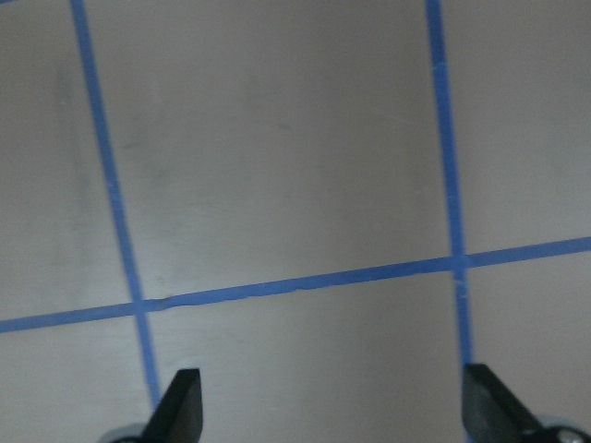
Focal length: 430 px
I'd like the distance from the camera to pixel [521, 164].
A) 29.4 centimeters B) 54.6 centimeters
A
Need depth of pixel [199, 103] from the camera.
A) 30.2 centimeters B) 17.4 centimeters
A
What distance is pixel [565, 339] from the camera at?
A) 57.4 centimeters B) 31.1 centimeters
B
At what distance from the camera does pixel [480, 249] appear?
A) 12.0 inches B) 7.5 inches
A
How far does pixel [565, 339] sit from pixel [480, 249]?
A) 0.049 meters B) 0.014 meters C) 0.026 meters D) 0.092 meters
D
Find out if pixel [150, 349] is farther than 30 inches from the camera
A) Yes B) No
B
